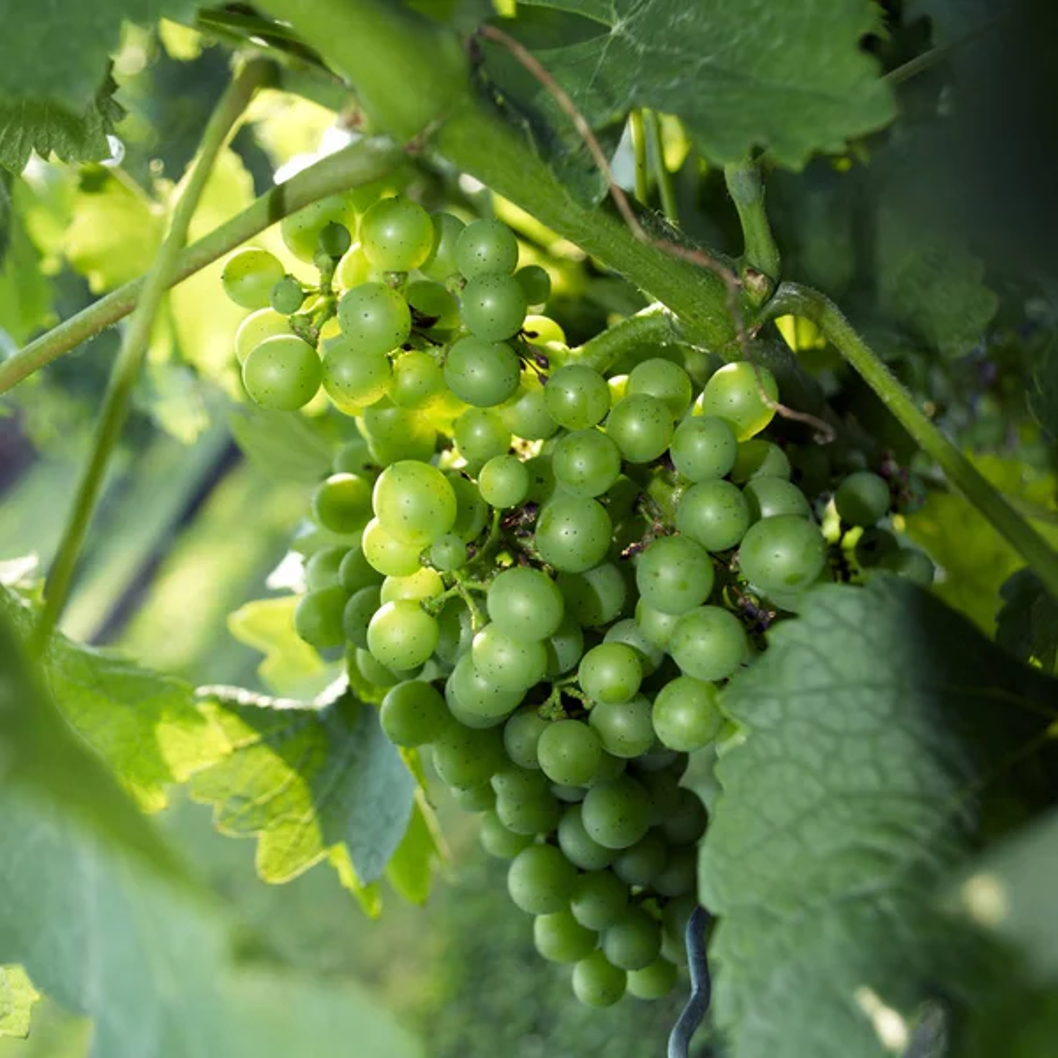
the green grape at [783, 554] camera distance - 30.9 centimeters
shallower of the surface at [737, 425] and the surface at [884, 815] - the surface at [884, 815]
the green vine stem at [140, 341] to the bunch of green grapes at [558, 573] straight line - 8.4 centimeters
the green grape at [783, 554] / the grapevine leaf at [307, 782] distance - 13.2 centimeters
the surface at [498, 753]-the green vine stem at [140, 341] closer to camera - the green vine stem at [140, 341]
